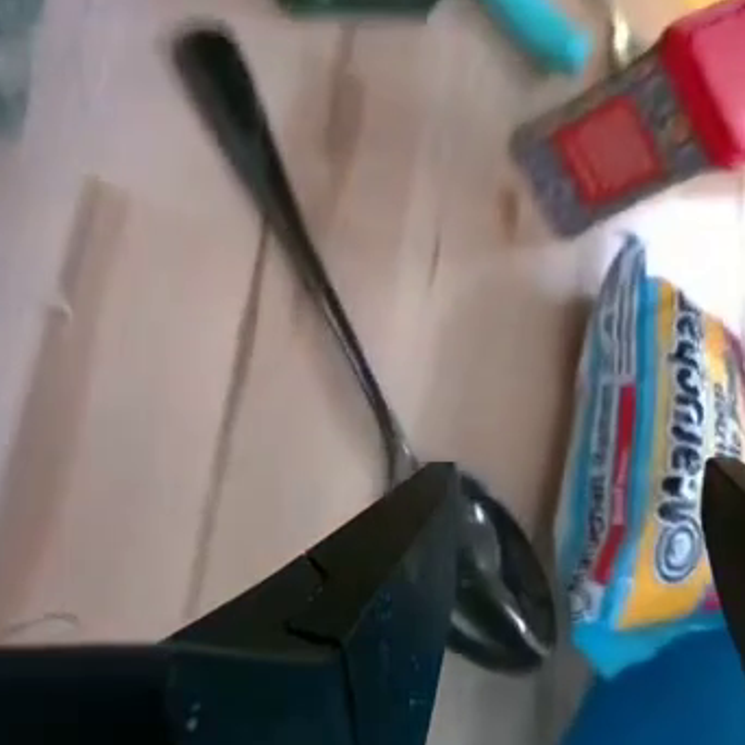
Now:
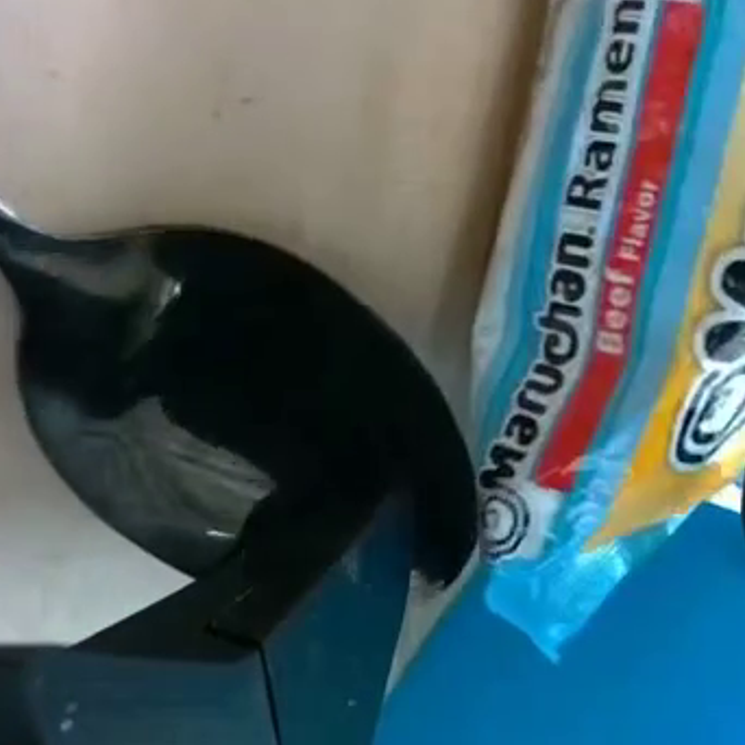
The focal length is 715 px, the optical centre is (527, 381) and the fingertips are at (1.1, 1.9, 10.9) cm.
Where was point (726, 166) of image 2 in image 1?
[654, 441]
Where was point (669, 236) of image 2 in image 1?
[636, 471]
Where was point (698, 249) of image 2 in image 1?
[649, 475]
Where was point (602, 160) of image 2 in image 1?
[603, 444]
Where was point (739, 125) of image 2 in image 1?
[656, 425]
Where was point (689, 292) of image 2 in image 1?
[648, 494]
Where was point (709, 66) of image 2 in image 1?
[641, 406]
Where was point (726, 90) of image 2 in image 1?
[649, 414]
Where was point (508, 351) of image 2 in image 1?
[573, 532]
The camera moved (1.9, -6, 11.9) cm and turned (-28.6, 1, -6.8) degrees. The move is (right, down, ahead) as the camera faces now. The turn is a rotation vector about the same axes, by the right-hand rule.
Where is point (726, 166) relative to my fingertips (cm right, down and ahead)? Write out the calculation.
Match in image 1: (654, 441)
Lens distortion: small
Without the rotation = (654, 441) rotated by (28.6, -1, 6.8) degrees = (665, 83)
Disparity in y = 83 - 166 = -83 px
Pixels from centre = 83 - 381 = -298 px
Depth = (focal length · move down - pixels from centre · move ahead) / disparity = (715 · (-6) - (-298) · 11.9) / (-83) = (-4290 - (-3546.2)) / (-83) = -743.8 / (-83) = 9.0 cm
Right of the camera = (x - centre x) · depth / focal length = (726 - 527) · 9.0 / 715 = 2.5 cm
Down from the camera = (y - centre y) · depth / focal length = (166 - 381) · 9.0 / 715 = -2.7 cm
Offset = (right, down, depth) - fingertips = (2.5, -2.7, 9.0) - (1.1, 1.9, 10.9) = (1.4, -4.6, -1.9) cm
Between the fingers? no
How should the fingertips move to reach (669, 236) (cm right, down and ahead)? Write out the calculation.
Match in image 1: (636, 471)
Lens distortion: small
Without the rotation = (636, 471) rotated by (28.6, -1, 6.8) degrees = (640, 114)
Disparity in y = 114 - 236 = -122 px
Pixels from centre = 114 - 381 = -267 px
Depth = (focal length · move down - pixels from centre · move ahead) / disparity = (715 · (-6) - (-267) · 11.9) / (-122) = (-4290 - (-3177.3)) / (-122) = -1112.7 / (-122) = 9.1 cm
Right of the camera = (x - centre x) · depth / focal length = (669 - 527) · 9.1 / 715 = 1.8 cm
Down from the camera = (y - centre y) · depth / focal length = (236 - 381) · 9.1 / 715 = -1.8 cm
Offset = (right, down, depth) - fingertips = (1.8, -1.8, 9.1) - (1.1, 1.9, 10.9) = (0.7, -3.7, -1.8) cm
Between the fingers? no
